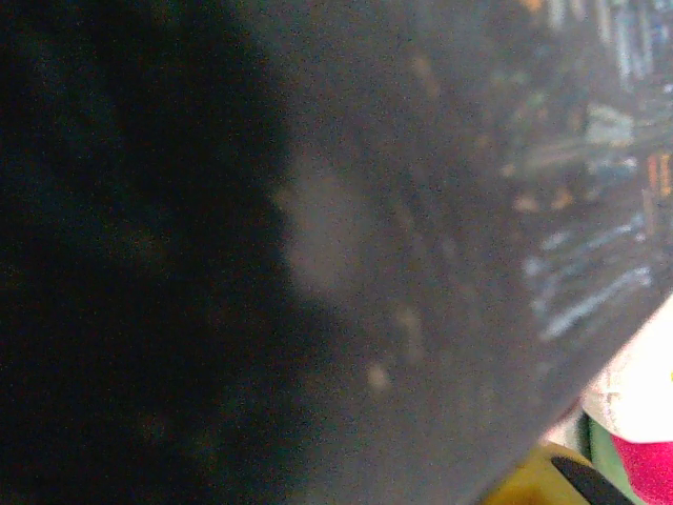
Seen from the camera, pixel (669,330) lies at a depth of 16 centimetres.
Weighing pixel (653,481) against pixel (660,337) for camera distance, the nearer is pixel (660,337).
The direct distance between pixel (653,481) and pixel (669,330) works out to 8 centimetres.
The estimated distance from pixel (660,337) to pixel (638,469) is 8 centimetres.
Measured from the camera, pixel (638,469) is 20 centimetres away.
